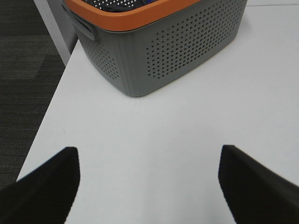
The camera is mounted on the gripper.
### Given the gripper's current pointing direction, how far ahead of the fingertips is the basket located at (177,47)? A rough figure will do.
0.33m

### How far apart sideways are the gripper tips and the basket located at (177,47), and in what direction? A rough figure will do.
right: 0.06m

